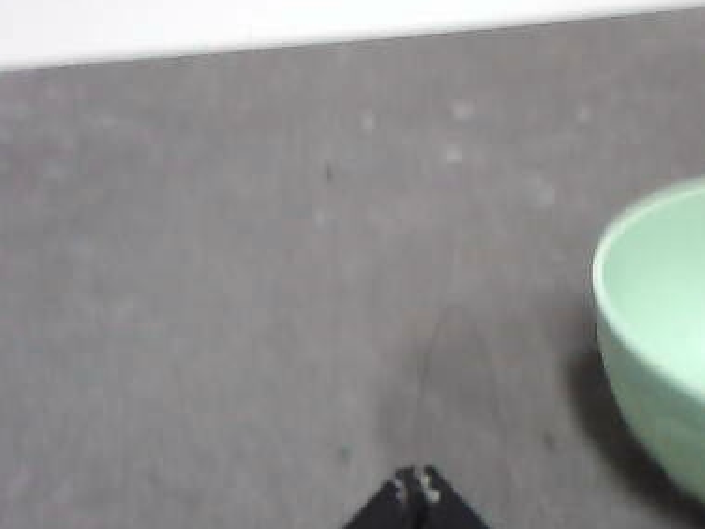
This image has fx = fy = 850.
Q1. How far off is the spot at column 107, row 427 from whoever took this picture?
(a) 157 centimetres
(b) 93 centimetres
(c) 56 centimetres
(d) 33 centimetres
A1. (d)

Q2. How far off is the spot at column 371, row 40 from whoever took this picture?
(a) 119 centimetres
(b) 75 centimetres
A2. (b)

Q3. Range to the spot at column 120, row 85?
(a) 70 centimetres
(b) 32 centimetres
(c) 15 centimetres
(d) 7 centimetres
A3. (a)

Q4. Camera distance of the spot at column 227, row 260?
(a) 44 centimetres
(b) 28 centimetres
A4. (a)

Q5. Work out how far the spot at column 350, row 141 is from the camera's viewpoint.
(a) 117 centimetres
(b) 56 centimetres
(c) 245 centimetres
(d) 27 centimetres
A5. (b)

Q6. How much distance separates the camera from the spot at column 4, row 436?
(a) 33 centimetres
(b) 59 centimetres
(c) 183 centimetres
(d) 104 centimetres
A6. (a)

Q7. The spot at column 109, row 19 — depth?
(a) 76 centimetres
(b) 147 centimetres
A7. (a)

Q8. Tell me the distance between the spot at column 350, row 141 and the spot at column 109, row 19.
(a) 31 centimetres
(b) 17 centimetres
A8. (a)

